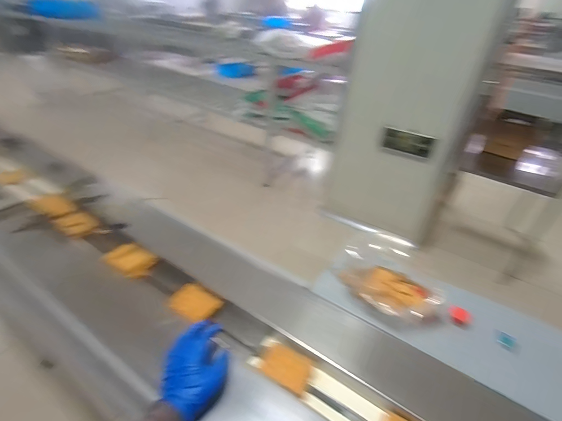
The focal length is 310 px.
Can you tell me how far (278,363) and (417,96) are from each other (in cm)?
162.3

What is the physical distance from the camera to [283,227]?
158.7 cm

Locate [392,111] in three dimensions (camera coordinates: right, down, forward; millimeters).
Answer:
(659, -587, 1840)

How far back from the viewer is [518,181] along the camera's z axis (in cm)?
206.2

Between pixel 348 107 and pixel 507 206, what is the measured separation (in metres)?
1.409

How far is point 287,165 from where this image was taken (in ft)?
9.167

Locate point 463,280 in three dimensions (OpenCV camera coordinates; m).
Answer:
(1.314, 0.504, 2.231)

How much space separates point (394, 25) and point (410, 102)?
40.3 centimetres

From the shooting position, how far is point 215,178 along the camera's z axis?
2599mm

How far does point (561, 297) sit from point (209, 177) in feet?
8.020

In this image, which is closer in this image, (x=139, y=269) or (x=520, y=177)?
(x=139, y=269)

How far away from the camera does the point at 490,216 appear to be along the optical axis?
93.81 inches

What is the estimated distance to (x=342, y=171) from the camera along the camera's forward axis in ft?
7.174

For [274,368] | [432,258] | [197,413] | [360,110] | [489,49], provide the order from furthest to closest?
[432,258] → [360,110] → [489,49] → [274,368] → [197,413]

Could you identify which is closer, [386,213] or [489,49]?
[489,49]

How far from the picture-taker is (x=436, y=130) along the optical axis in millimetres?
1724

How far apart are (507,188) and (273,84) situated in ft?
6.433

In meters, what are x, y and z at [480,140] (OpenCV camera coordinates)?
(1.171, -0.412, 1.823)

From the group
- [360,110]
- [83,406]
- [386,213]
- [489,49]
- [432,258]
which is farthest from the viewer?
[432,258]

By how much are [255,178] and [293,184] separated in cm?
35.5

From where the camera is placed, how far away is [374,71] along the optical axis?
5.738 ft

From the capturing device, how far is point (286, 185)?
272.6 cm
